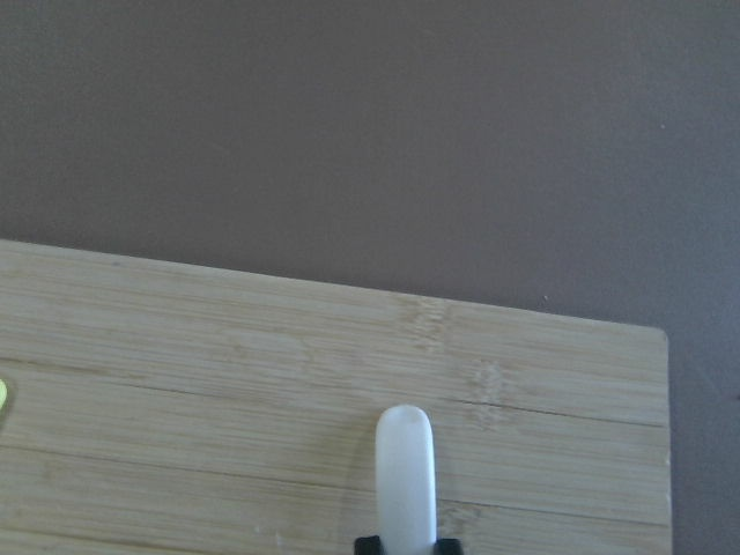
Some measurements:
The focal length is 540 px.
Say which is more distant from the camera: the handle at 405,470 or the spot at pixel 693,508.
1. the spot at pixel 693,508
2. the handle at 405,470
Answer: 1
